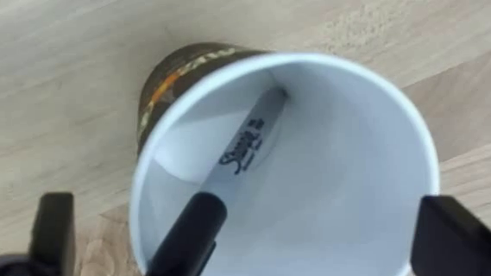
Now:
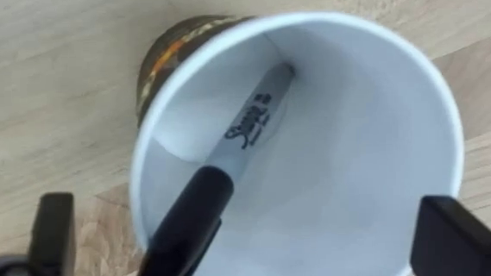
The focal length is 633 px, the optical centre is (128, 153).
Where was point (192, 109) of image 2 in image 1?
[190, 132]
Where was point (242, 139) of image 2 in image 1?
[235, 165]
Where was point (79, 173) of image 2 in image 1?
[85, 193]
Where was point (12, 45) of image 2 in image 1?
[19, 74]
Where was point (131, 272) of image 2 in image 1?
out of view
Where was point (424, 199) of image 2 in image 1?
on the gripper
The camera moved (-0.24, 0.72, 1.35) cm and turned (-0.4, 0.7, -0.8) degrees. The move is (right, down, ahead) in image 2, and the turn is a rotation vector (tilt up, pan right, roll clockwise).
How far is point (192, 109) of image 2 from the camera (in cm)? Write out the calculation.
Match in image 1: (190, 132)
Lens distortion: small
With the camera's turn undone = (190, 132) rotated by (0.4, -0.7, 0.8) degrees = (183, 128)
Disparity in y = 128 − 109 = 19 px
Pixels from centre = 128 − 153 = -25 px
Depth = (focal length × move down − pixels from centre × move ahead) / disparity = (633 × 0.72 − (-25) × 1.35) / 19 = (455.76 − (-33.75)) / 19 = 489.51 / 19 = 25.8 cm
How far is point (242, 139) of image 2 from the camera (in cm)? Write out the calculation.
Match in image 1: (235, 165)
Lens distortion: small
With the camera's turn undone = (235, 165) rotated by (0.4, -0.7, 0.8) degrees = (227, 162)
Disparity in y = 162 − 139 = 23 px
Pixels from centre = 162 − 153 = 9 px
Depth = (focal length × move down − pixels from centre × move ahead) / disparity = (633 × 0.72 − 9 × 1.35) / 23 = (455.76 − 12.15) / 23 = 443.61 / 23 = 19.3 cm
